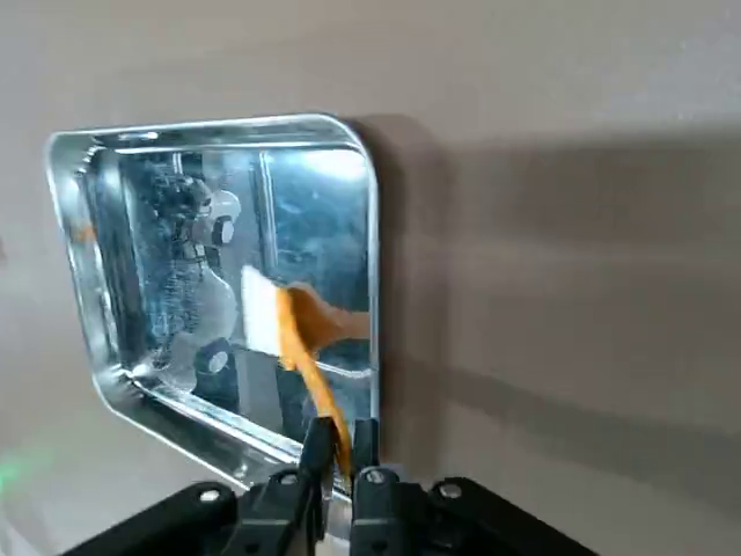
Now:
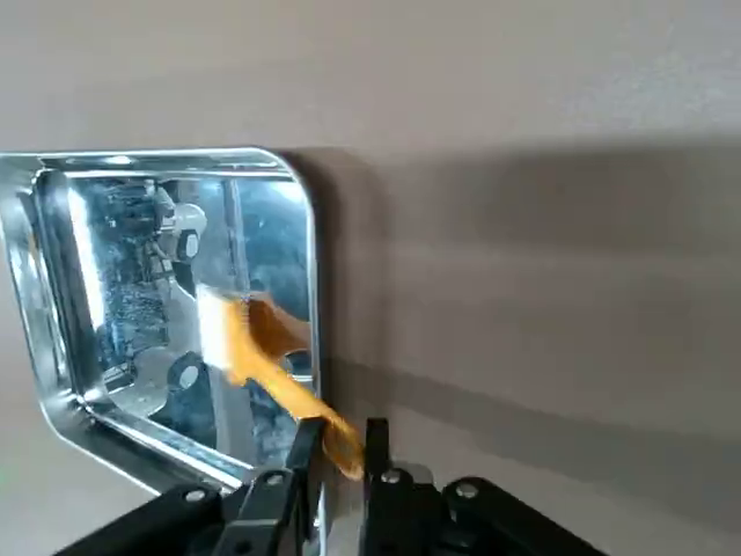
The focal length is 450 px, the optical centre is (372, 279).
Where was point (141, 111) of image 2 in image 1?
[192, 85]
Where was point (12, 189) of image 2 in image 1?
[67, 168]
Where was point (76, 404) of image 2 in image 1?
[126, 379]
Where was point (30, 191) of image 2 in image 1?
[84, 170]
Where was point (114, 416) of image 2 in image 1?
[160, 391]
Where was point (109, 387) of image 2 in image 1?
[155, 364]
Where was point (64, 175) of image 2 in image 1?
[115, 152]
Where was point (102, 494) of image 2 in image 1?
[149, 467]
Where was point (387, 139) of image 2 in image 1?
[456, 112]
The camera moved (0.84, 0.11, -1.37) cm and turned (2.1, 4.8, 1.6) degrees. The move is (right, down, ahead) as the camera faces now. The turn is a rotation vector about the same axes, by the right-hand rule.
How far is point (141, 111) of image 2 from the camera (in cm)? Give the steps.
In image 1: (192, 85)
Lens distortion: small
Without the rotation = (192, 85) rotated by (-2.1, -4.8, -1.6) degrees = (144, 103)
Disparity in y = 103 - 111 = -8 px, too small to triangulate
Depth ≈ 23.5 cm
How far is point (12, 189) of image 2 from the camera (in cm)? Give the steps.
In image 1: (67, 168)
Lens distortion: small
Without the rotation = (67, 168) rotated by (-2.1, -4.8, -1.6) degrees = (8, 188)
Disparity in x = 8 - 12 = -4 px, too small to triangulate
Depth ≈ 29.2 cm
